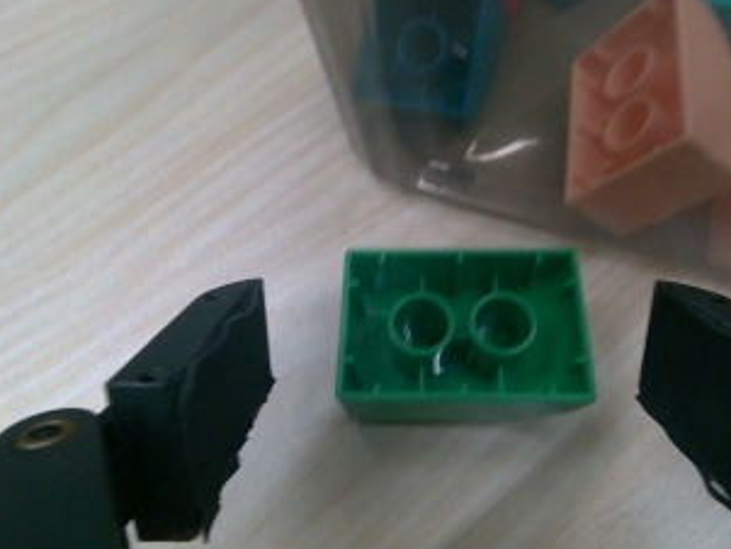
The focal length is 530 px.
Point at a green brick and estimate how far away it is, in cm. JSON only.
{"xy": [465, 334], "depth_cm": 10.7}
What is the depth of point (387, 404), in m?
0.101
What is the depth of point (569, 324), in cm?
10.5
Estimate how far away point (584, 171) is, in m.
0.124
